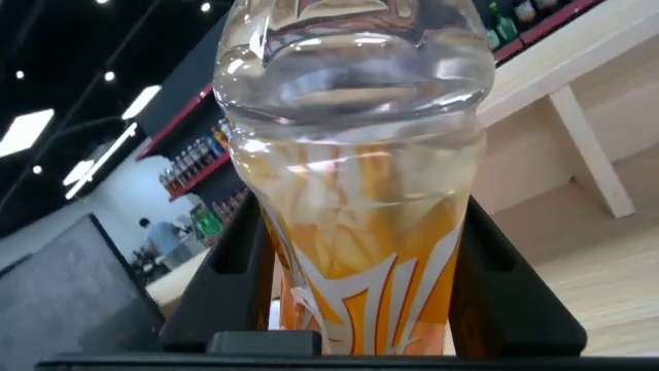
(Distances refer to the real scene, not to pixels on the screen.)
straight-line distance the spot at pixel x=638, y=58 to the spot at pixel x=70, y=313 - 96 centimeters
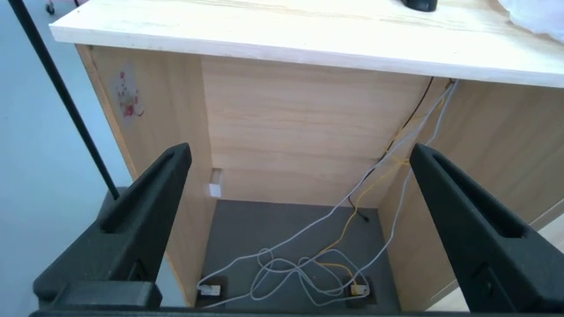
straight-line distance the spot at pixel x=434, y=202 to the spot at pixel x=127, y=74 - 40 centimeters
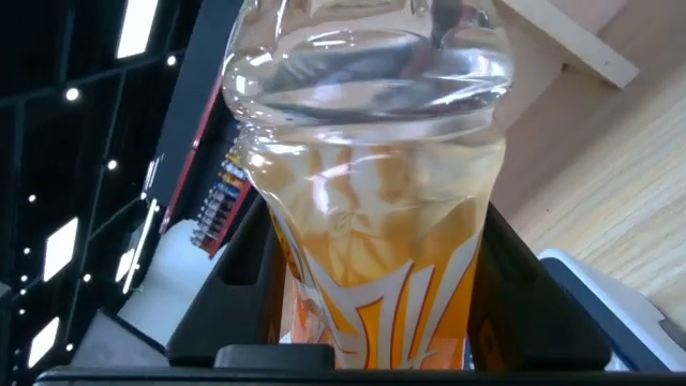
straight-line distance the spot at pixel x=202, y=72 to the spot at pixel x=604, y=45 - 207 centimeters
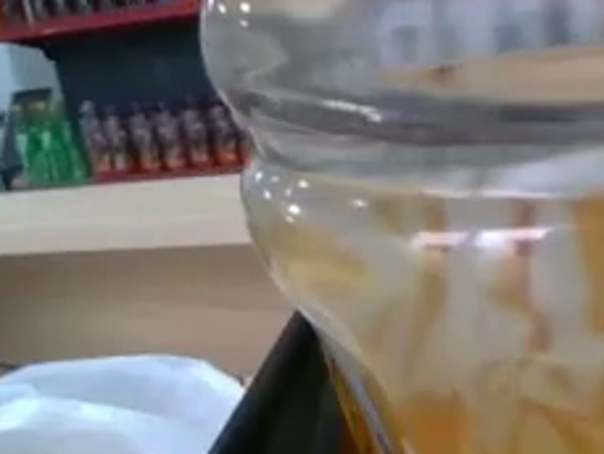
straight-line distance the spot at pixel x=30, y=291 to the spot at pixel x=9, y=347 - 7 centimeters
